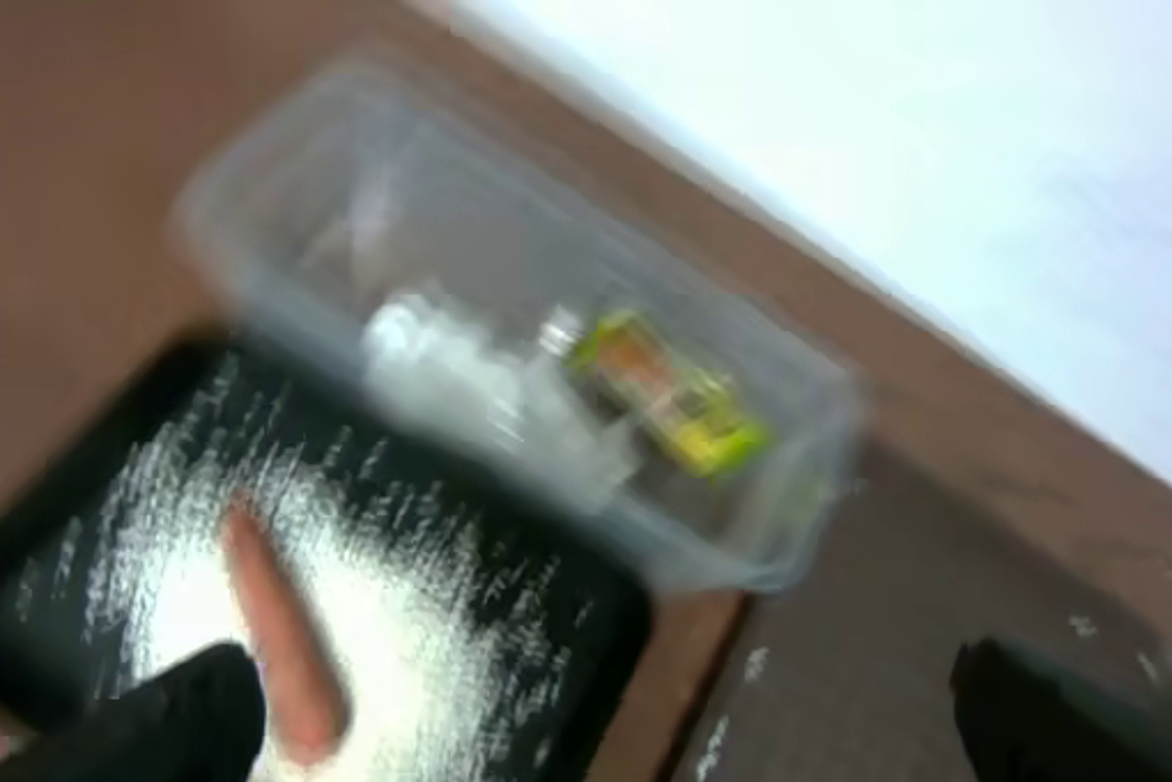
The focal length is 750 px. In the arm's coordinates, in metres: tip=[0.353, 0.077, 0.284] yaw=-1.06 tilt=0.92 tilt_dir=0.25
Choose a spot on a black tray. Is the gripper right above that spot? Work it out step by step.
Black tray: pixel (24, 658)
Going straight down, the gripper lands at: (398, 728)
Error right in the image ≈ -0.158 m
Error up in the image ≈ 0.024 m
Image right, in the arm's axes = (cos(yaw), sin(yaw)) = (cos(-1.06), sin(-1.06)) = (0.489, -0.872)
Image up, in the arm's axes = (-sin(yaw), cos(yaw)) = (0.872, 0.489)
Move = error right × image right + error up × image up = -0.158 × (0.489, -0.872) + 0.024 × (0.872, 0.489) = (-0.056, 0.150) m
Goal = tip + move = (0.353, 0.077) + (-0.056, 0.150) = (0.297, 0.227) m
Length of the move = √((-0.056)² + 0.150²) = 0.160 m
Lined up (within 0.02 m)? 0.160 ≥ 0.02, so no
